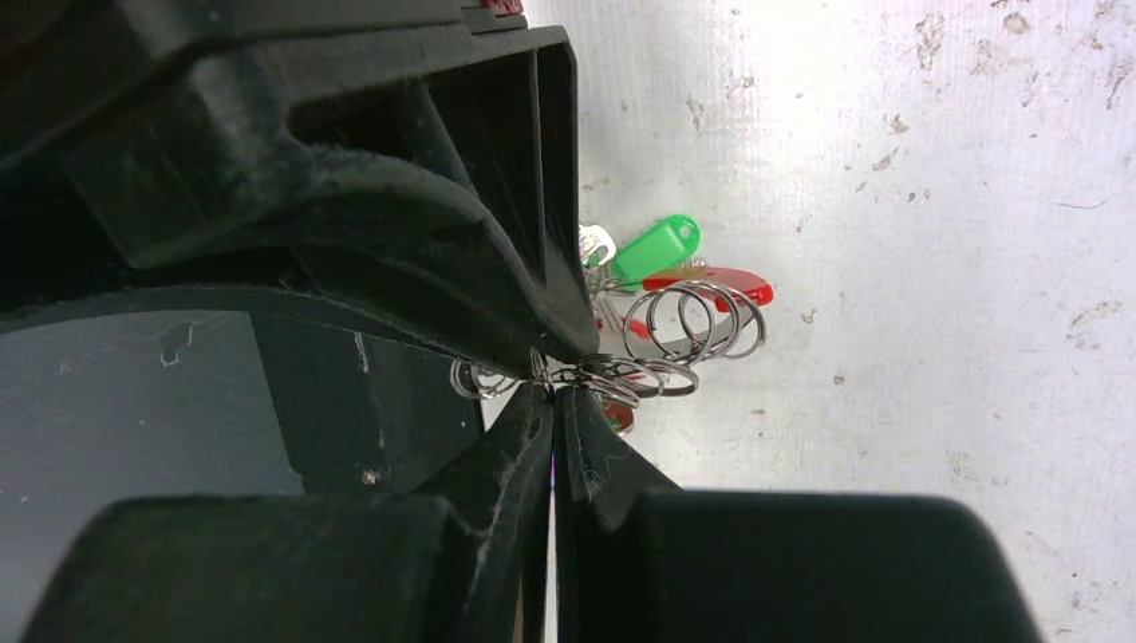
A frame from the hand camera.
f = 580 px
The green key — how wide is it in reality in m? 0.021 m.
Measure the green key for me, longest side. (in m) 0.048 m.
